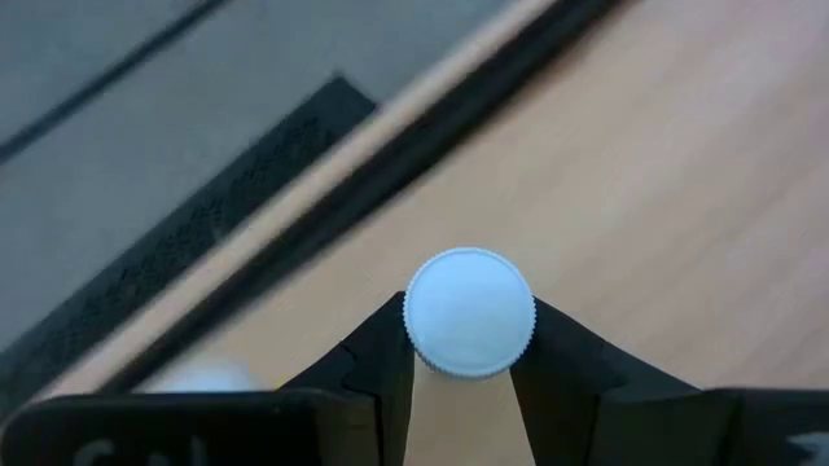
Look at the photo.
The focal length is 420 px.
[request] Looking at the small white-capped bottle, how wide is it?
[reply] 26mm
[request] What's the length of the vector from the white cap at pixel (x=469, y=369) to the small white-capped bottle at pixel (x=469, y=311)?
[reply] 11mm
